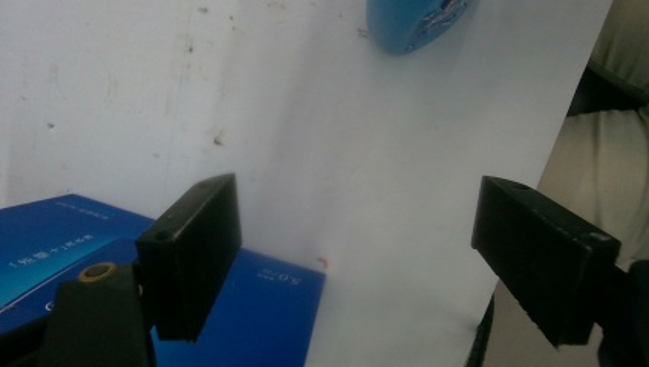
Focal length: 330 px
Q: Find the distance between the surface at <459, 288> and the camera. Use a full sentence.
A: Along the camera's viewing axis, the surface at <459, 288> is 0.279 meters out.
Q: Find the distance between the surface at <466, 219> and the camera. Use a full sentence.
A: Along the camera's viewing axis, the surface at <466, 219> is 0.267 meters out.
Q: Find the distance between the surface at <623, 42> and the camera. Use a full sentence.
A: Along the camera's viewing axis, the surface at <623, 42> is 0.366 meters out.
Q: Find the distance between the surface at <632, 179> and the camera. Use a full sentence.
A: Along the camera's viewing axis, the surface at <632, 179> is 0.350 meters out.
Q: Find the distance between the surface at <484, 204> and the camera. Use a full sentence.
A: Along the camera's viewing axis, the surface at <484, 204> is 0.102 meters out.
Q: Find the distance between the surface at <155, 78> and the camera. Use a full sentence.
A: Along the camera's viewing axis, the surface at <155, 78> is 0.273 meters out.
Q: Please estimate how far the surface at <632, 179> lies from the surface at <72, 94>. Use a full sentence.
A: The vector from the surface at <632, 179> to the surface at <72, 94> has a length of 0.553 meters.
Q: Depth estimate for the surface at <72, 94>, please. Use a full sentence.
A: Measured from the camera, the surface at <72, 94> is 0.284 meters away.
